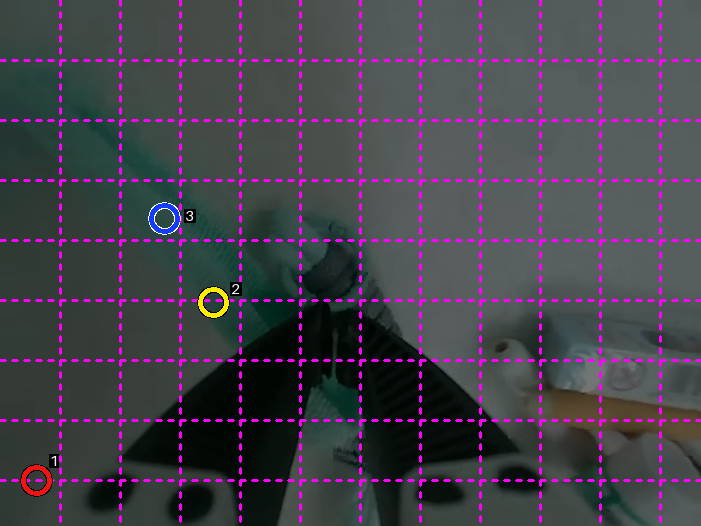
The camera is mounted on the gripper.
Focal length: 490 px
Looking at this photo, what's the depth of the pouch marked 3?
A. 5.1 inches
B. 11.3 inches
A
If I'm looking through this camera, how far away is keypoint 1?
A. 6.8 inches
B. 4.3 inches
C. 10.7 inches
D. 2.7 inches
A
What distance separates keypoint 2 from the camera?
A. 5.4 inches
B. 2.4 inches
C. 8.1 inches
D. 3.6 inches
A
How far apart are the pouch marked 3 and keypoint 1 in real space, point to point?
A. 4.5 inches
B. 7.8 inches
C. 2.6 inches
A
